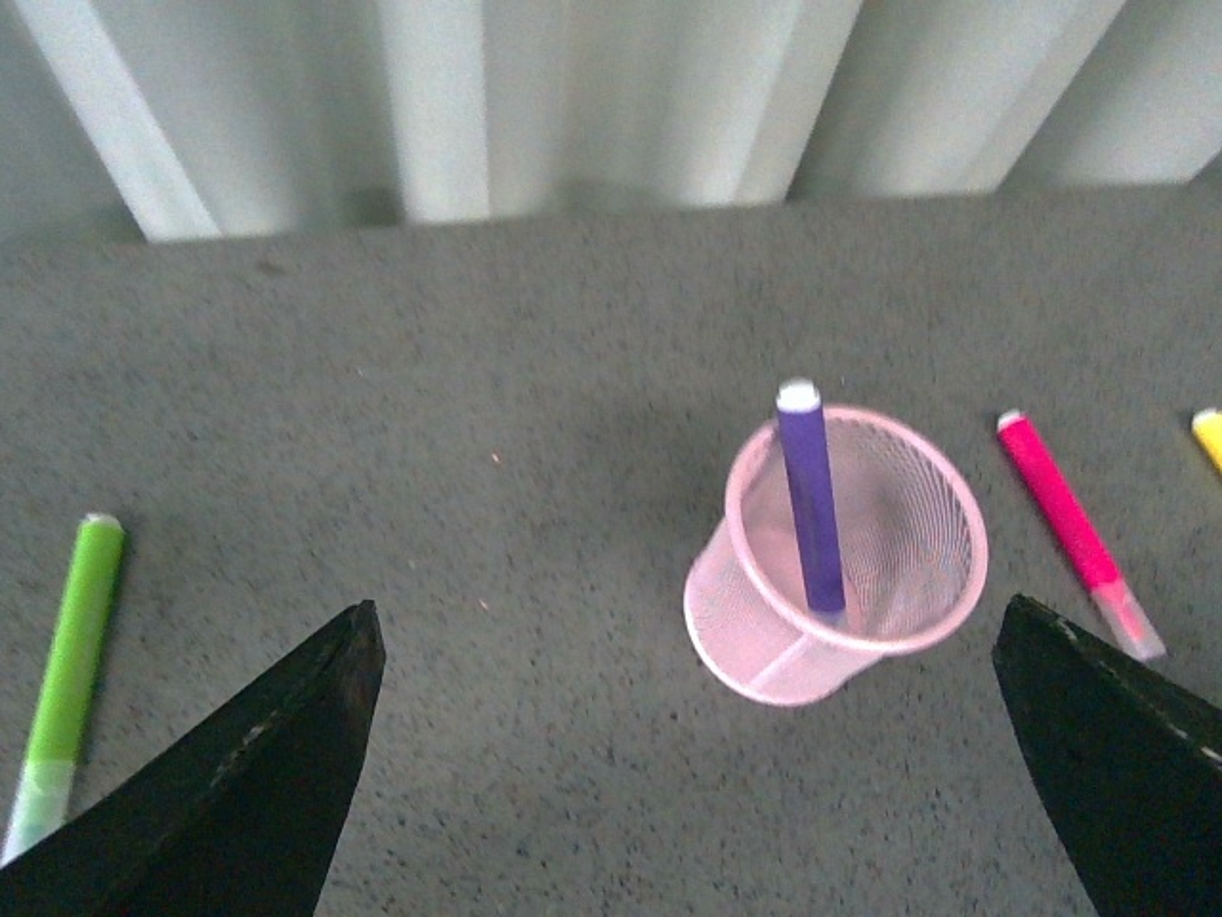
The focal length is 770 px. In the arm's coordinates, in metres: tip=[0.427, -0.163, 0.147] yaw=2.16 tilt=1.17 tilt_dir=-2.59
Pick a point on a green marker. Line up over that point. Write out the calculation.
Green marker: at (62, 715)
Spot straight below the gripper: (563, 888)
Error right in the picture ≈ -0.190 m
Error up in the picture ≈ 0.050 m
Picture right, in the arm's axes = (cos(yaw), sin(yaw)) = (cos(2.16), sin(2.16)) = (-0.556, 0.831)
Picture up, in the arm's axes = (-sin(yaw), cos(yaw)) = (-0.831, -0.556)
Move = error right · picture right + error up · picture up = -0.190 · (-0.556, 0.831) + 0.050 · (-0.831, -0.556) = (0.064, -0.186) m
Goal = tip + move = (0.427, -0.163) + (0.064, -0.186) = (0.491, -0.349) m
Distance to move = √(0.064² + (-0.186)²) = 0.197 m
Lined up before the move (within 0.02 m)? 0.197 ≥ 0.02, so no
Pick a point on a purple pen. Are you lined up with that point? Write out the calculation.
Purple pen: at (799, 405)
Spot straight below the gripper: (563, 888)
Error right in the picture ≈ 0.064 m
Error up in the picture ≈ 0.127 m
Picture right, in the arm's axes = (cos(yaw), sin(yaw)) = (cos(2.16), sin(2.16)) = (-0.556, 0.831)
Picture up, in the arm's axes = (-sin(yaw), cos(yaw)) = (-0.831, -0.556)
Move = error right · picture right + error up · picture up = 0.064 · (-0.556, 0.831) + 0.127 · (-0.831, -0.556) = (-0.141, -0.017) m
Goal = tip + move = (0.427, -0.163) + (-0.141, -0.017) = (0.286, -0.180) m
Distance to move = √((-0.141)² + (-0.017)²) = 0.142 m
Lined up (within 0.02 m)? 0.142 ≥ 0.02, so no
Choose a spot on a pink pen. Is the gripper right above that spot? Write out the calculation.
Pink pen: at (1033, 459)
Spot straight below the gripper: (563, 888)
Error right in the picture ≈ 0.237 m
Error up in the picture ≈ 0.203 m
Picture right, in the arm's axes = (cos(yaw), sin(yaw)) = (cos(2.16), sin(2.16)) = (-0.556, 0.831)
Picture up, in the arm's axes = (-sin(yaw), cos(yaw)) = (-0.831, -0.556)
Move = error right · picture right + error up · picture up = 0.237 · (-0.556, 0.831) + 0.203 · (-0.831, -0.556) = (-0.300, 0.084) m
Goal = tip + move = (0.427, -0.163) + (-0.300, 0.084) = (0.127, -0.079) m
Distance to move = √((-0.300)² + 0.084²) = 0.312 m
Lined up (within 0.02 m)? 0.312 ≥ 0.02, so no
